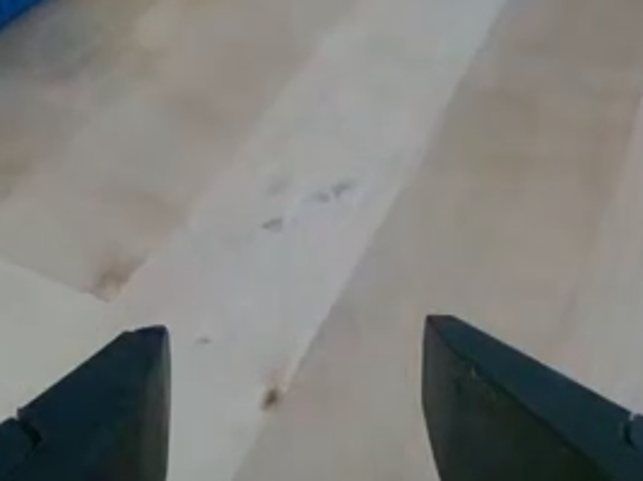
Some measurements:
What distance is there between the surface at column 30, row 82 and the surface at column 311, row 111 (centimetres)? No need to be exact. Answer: Close to 9 cm.
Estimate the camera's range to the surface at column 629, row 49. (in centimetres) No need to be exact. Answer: Roughly 25 cm from the viewpoint.
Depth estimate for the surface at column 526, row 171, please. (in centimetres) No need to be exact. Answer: The camera is 21 cm from the surface at column 526, row 171.
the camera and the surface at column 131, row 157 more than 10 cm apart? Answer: yes
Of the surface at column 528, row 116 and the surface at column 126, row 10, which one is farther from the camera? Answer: I'd go with the surface at column 126, row 10.
